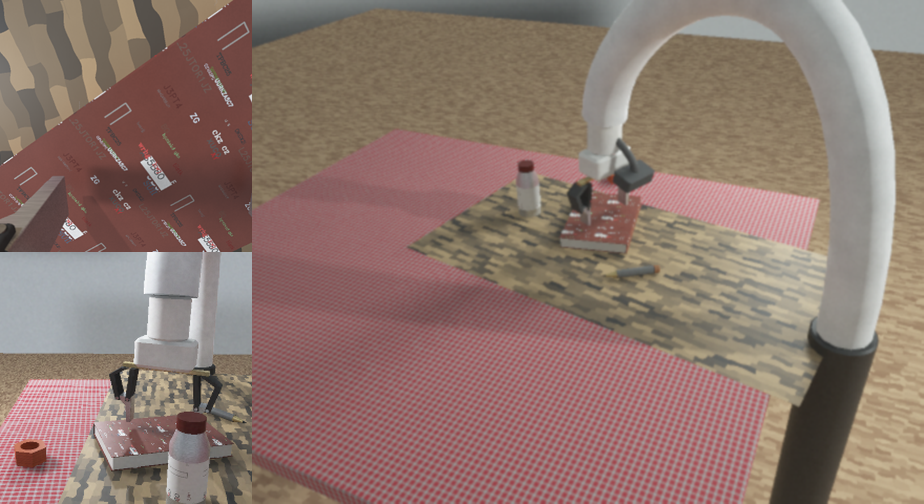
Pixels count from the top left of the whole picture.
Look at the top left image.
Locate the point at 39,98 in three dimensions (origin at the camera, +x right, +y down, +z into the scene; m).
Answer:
(-0.049, -0.015, 0.111)

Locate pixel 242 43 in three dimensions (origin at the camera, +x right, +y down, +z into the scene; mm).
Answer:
(50, -35, 76)

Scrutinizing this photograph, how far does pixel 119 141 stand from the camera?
0.093 metres

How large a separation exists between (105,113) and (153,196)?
0.169 ft

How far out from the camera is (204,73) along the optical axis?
81mm

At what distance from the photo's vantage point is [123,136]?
0.303 feet

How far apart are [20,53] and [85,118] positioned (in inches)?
2.09

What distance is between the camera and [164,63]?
81 mm

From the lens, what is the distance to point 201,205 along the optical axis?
3.93 inches

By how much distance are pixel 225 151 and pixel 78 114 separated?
2.94 inches

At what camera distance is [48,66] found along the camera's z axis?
105mm

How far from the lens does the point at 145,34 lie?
9.6 cm

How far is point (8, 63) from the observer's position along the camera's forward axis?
0.351 ft

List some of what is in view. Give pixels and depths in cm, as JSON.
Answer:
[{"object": "book", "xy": [181, 145], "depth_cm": 9.1}]

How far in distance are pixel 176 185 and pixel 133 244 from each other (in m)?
0.047
